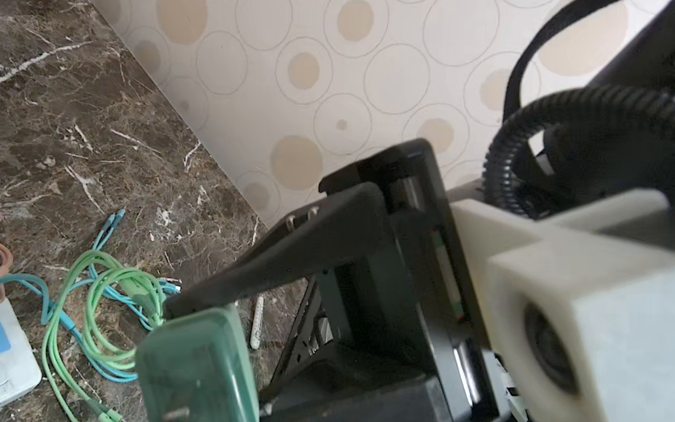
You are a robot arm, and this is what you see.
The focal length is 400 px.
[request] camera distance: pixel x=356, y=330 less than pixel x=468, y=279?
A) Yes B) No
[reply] B)
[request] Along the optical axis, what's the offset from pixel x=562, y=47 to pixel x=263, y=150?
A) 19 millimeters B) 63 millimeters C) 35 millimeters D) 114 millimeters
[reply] D)
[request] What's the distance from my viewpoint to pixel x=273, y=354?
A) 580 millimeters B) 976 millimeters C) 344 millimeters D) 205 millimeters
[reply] A)
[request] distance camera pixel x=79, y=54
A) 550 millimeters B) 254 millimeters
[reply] A)
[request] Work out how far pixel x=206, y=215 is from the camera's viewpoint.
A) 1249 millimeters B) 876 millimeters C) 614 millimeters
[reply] C)
